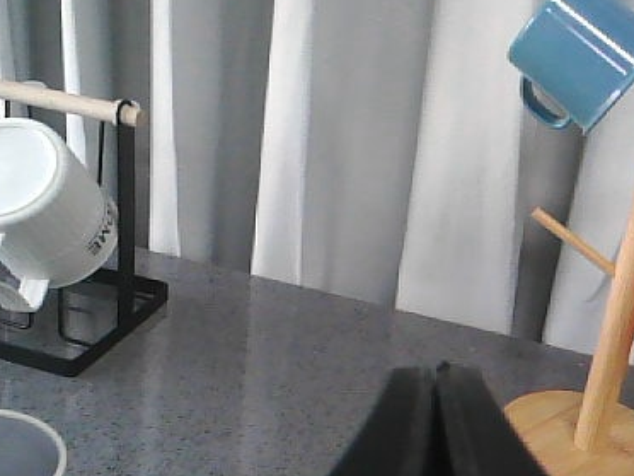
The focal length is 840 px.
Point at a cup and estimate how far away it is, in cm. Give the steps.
Location: (582, 50)
Edges: (531, 110), (622, 4)
Size in the image = sqrt((622 - 531)**2 + (110 - 4)**2) = 140 px
Real size ~ 8.4 cm
Depth = focal length * real size / size in the image = 840 * 8.4 / 140 = 50.4 cm
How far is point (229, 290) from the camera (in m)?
0.720
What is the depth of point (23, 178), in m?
0.516
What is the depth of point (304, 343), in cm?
66.0
